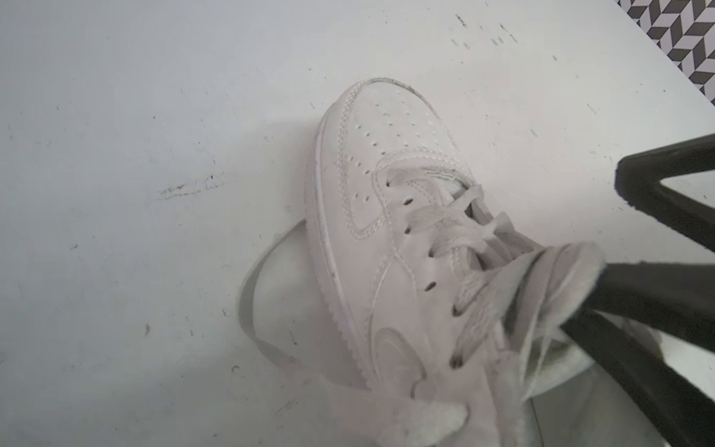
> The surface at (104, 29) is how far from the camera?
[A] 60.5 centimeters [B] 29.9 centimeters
B
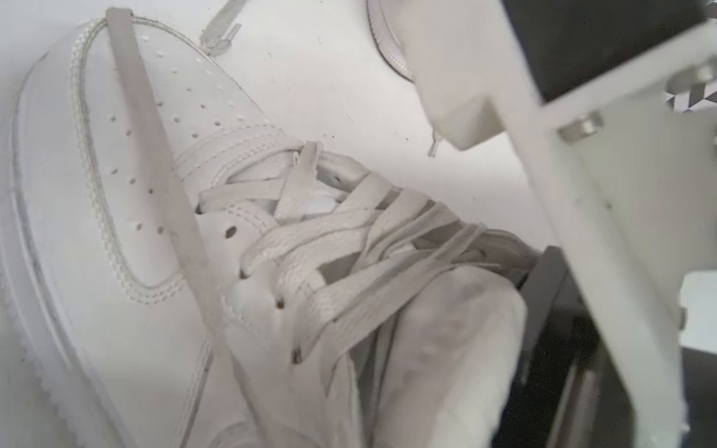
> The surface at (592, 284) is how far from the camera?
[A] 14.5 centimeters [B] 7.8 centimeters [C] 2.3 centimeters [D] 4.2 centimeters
B
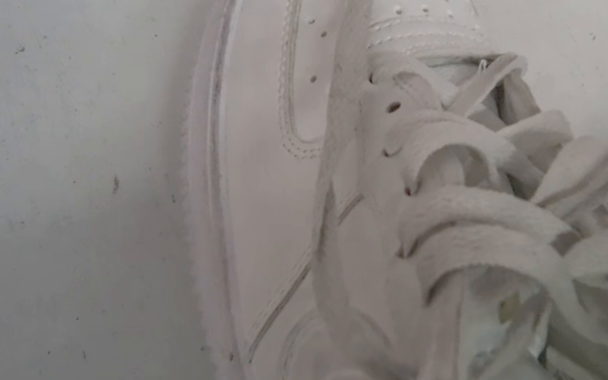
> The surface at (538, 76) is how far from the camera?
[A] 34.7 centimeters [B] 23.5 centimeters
B
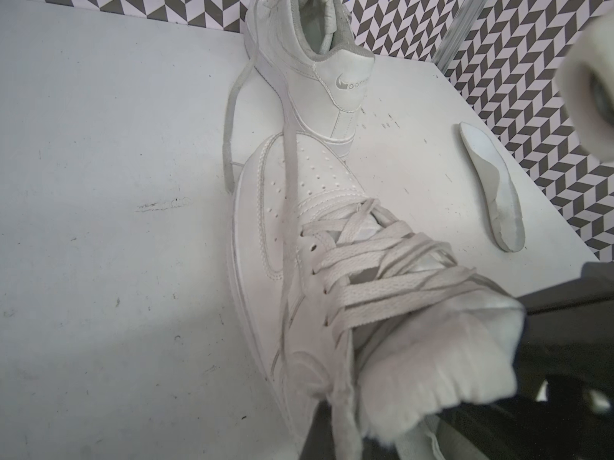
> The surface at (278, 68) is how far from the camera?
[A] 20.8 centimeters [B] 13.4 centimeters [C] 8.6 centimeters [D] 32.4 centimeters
D
